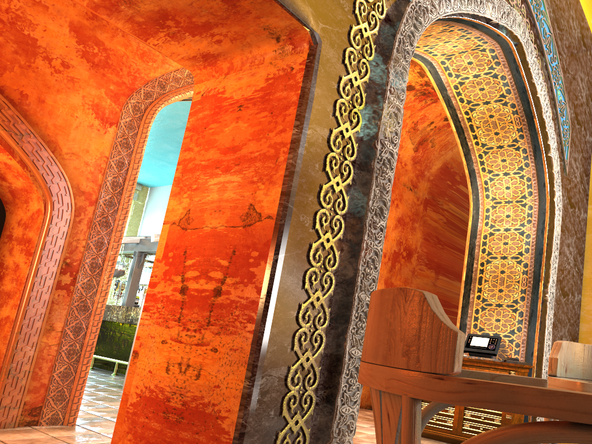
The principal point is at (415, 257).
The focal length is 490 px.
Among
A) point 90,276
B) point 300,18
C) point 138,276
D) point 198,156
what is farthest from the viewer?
point 138,276

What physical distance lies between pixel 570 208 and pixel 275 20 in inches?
221

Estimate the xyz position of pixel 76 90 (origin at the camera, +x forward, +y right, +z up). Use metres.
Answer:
(4.60, -3.19, 1.56)

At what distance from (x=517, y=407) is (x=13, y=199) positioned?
5.56m

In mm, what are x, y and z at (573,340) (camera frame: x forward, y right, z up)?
(7577, 2461, -1285)

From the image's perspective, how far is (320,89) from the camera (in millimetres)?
2806

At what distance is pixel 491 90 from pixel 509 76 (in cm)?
30

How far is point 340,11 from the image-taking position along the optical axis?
2942 mm

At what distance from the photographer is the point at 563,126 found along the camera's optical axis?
22.8ft

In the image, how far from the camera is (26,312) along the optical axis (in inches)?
168

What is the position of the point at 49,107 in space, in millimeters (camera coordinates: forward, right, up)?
(4429, -3309, 1350)

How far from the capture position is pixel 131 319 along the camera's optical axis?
906 cm

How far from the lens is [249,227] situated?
271cm

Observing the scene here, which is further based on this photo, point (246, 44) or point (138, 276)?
point (138, 276)

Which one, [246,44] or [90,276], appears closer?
[246,44]

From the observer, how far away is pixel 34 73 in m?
4.33

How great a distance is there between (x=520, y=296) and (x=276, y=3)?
15.5 feet

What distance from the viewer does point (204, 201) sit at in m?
2.99

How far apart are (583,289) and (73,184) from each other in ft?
22.8

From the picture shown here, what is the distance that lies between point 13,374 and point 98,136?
228cm

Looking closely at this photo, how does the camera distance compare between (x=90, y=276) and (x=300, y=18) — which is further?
(x=90, y=276)

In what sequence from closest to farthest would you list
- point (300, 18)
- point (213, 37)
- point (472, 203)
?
point (300, 18) → point (213, 37) → point (472, 203)

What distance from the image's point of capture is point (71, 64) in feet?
15.0
